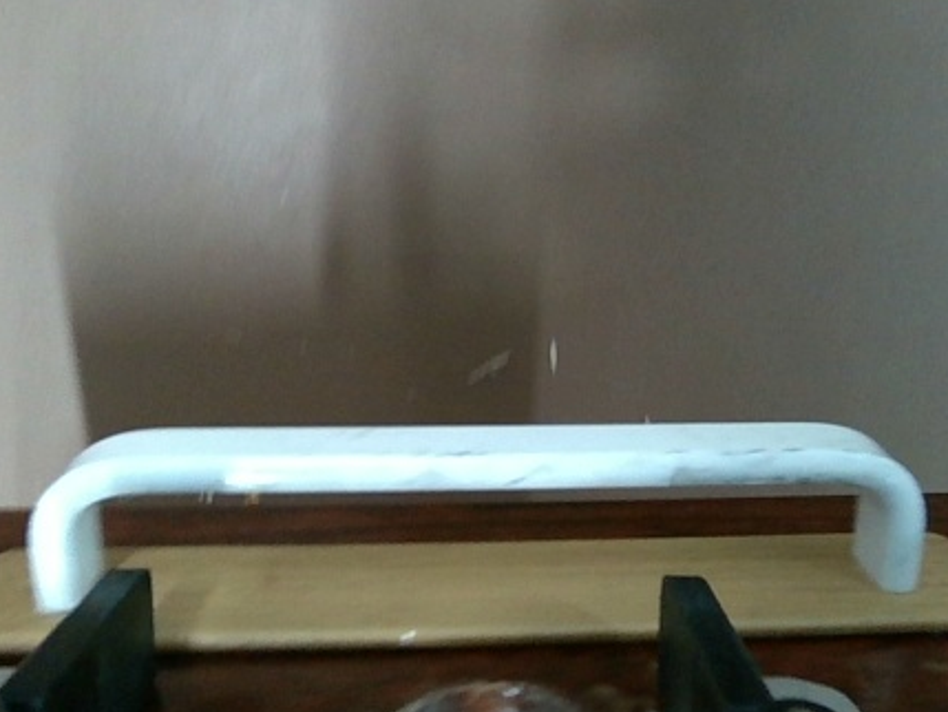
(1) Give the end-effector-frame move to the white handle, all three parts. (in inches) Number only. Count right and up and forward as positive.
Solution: +2.6, +1.1, -0.1
